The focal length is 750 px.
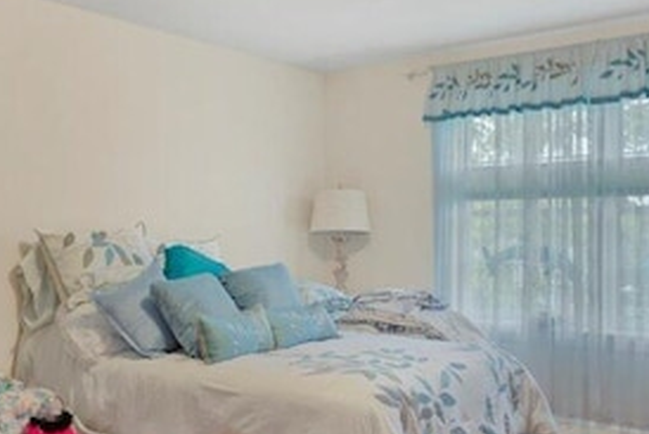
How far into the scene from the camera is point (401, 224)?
516cm

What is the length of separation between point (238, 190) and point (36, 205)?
1.55m

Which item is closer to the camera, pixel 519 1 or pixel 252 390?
pixel 252 390

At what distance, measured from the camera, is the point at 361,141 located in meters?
5.35

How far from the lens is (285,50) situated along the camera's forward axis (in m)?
4.81

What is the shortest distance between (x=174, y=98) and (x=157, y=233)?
0.81 m

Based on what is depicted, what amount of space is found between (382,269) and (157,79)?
2.03 metres

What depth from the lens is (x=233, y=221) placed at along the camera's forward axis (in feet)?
15.5

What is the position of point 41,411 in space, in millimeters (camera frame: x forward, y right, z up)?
(2817, -1133, -779)

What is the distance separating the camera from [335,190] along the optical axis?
5160 millimetres

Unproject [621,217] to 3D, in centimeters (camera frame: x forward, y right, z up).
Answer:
(438, 156, -1)

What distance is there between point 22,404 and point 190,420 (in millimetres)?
697

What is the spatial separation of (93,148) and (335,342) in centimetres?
162

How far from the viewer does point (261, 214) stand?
195 inches

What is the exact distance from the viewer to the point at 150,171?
4.14 metres

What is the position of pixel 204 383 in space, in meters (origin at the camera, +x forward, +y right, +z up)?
(2.76, -0.46, -0.63)

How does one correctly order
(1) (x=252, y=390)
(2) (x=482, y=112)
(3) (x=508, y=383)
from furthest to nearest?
(2) (x=482, y=112) → (3) (x=508, y=383) → (1) (x=252, y=390)

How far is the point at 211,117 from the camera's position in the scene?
15.0 feet

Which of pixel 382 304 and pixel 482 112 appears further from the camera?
pixel 482 112

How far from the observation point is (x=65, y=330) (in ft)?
10.4

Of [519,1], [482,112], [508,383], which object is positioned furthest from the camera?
[482,112]

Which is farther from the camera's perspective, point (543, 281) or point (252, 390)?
point (543, 281)

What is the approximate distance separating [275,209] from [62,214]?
5.84ft
